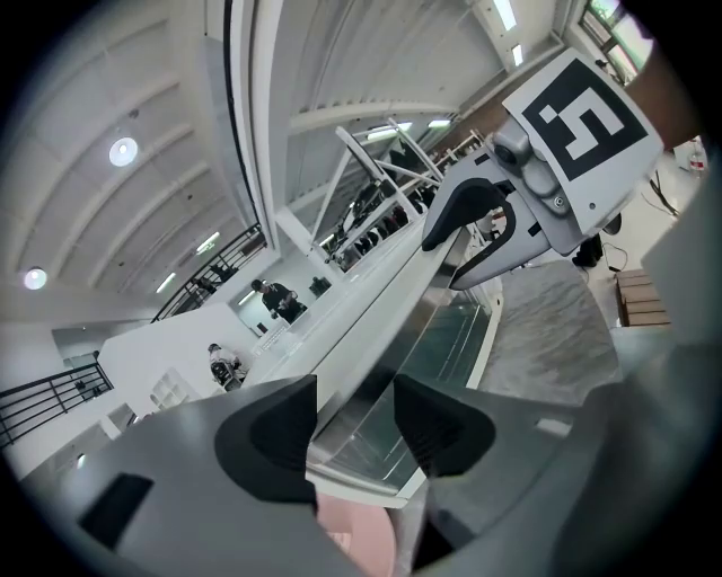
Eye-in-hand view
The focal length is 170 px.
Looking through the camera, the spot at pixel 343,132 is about 81.9 centimetres away.
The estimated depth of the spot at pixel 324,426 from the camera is 7.6 centimetres.
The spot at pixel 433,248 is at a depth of 17.2 centimetres.
